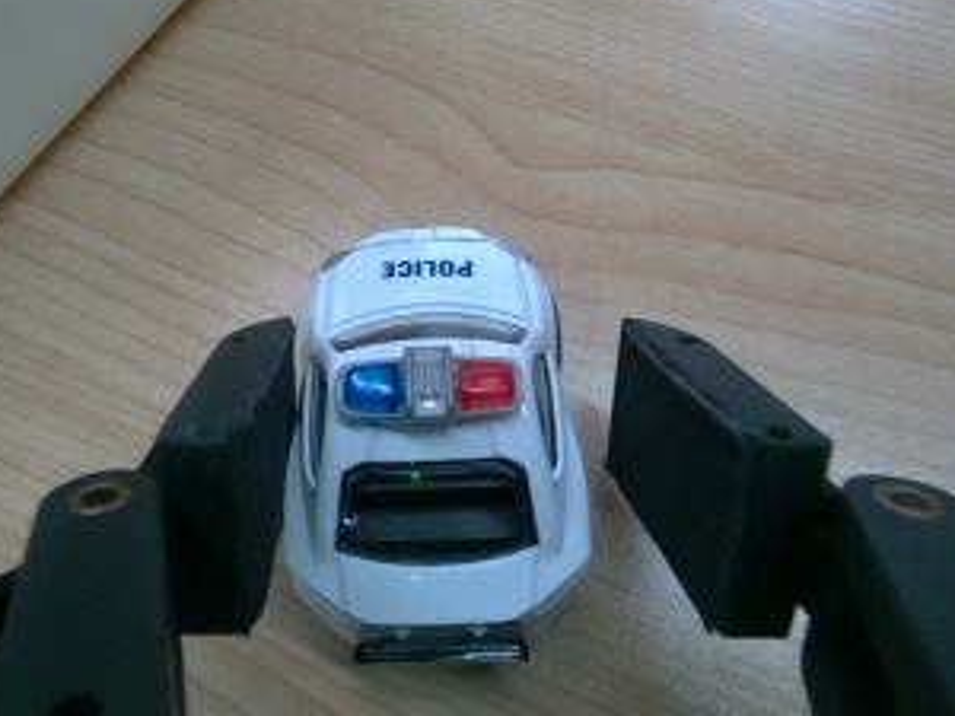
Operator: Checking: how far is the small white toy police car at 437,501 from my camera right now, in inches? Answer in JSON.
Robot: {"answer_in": 3.3}
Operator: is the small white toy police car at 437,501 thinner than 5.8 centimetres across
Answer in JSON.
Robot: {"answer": true}
